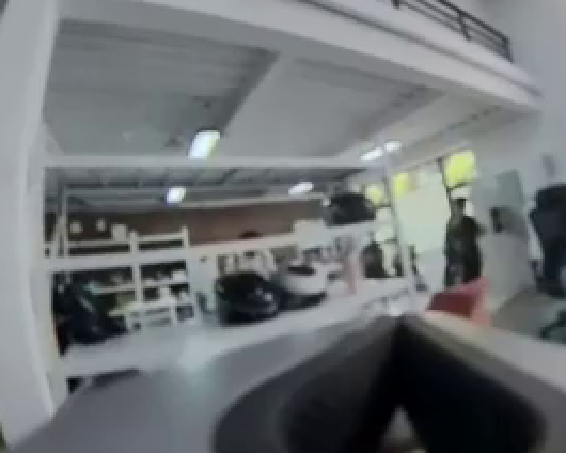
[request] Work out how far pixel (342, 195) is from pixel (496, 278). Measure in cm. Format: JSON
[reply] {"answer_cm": 294}
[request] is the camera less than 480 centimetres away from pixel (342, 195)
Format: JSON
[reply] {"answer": true}
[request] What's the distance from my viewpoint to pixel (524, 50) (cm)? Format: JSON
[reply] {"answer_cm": 310}
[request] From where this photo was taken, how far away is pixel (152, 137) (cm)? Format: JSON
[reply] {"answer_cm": 370}
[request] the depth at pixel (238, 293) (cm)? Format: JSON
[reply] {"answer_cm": 172}
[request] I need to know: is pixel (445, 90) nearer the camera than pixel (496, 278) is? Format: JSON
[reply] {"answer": true}
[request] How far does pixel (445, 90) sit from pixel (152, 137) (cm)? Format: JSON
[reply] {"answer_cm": 323}
